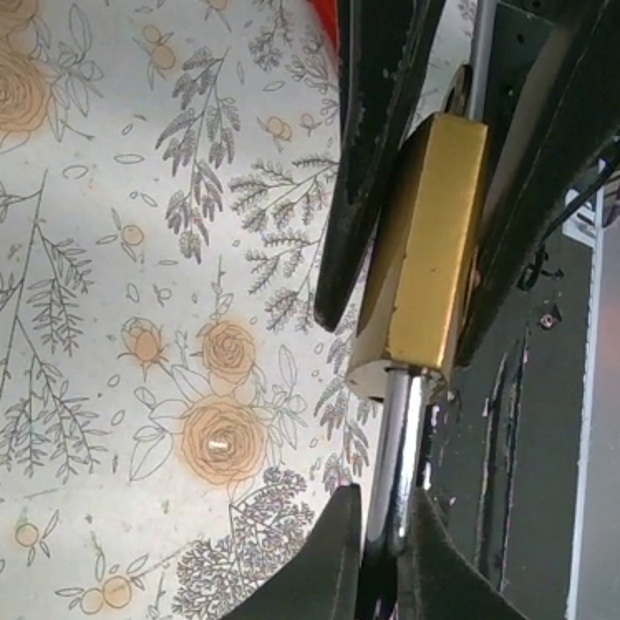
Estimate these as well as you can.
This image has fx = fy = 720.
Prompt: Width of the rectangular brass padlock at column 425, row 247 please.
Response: 1.6 cm

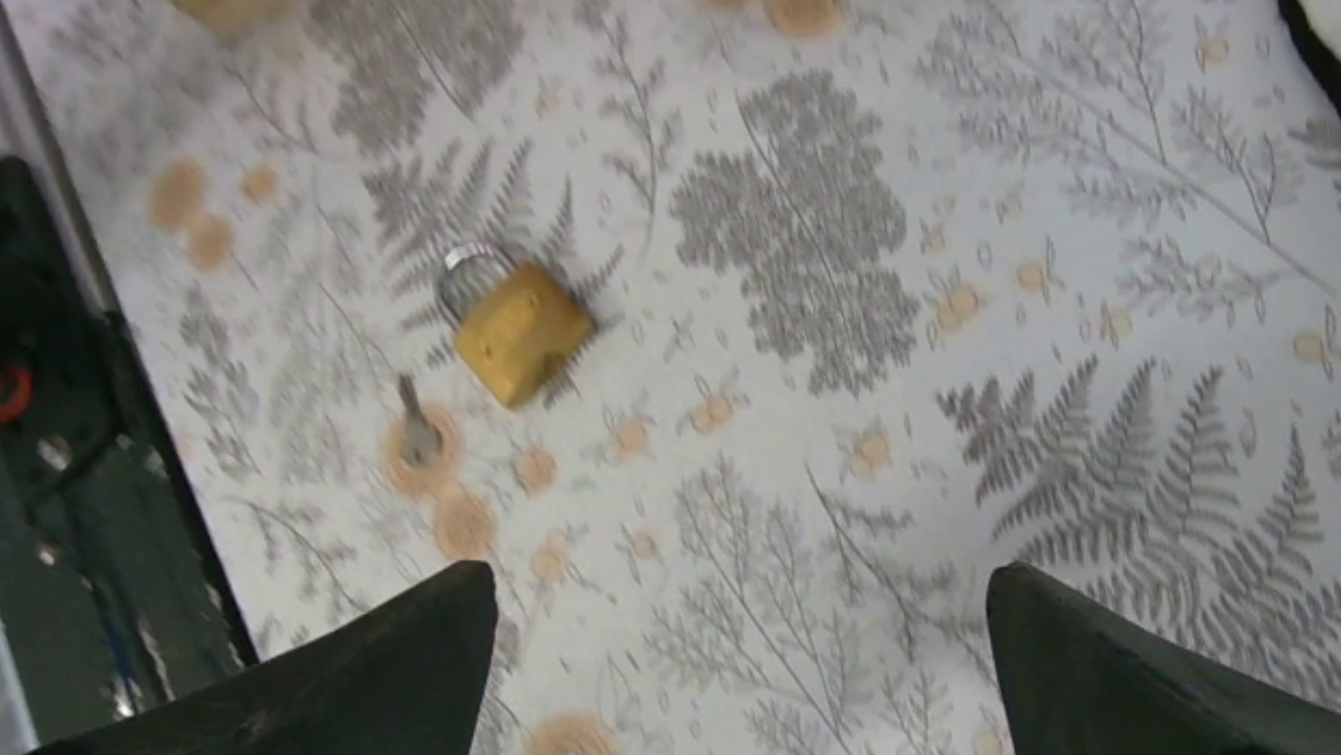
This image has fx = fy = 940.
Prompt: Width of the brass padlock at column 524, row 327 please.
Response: 4.8 cm

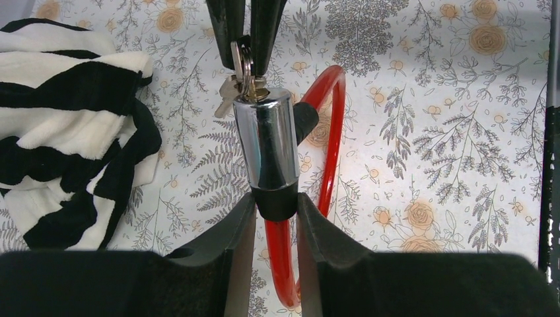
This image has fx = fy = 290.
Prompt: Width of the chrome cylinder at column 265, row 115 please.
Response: 2.3 cm

